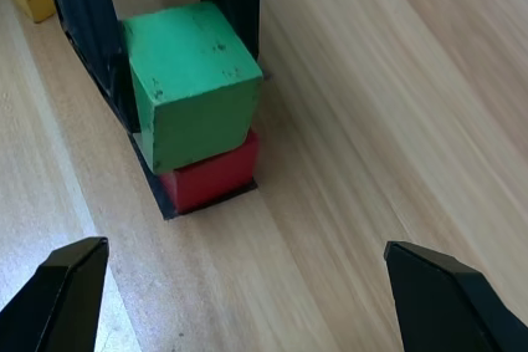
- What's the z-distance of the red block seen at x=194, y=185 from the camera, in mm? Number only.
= 219
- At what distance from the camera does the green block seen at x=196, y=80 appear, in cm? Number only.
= 16.5
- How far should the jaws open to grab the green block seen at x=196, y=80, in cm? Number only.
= 4.4
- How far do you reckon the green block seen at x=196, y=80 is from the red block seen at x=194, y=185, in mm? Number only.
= 62
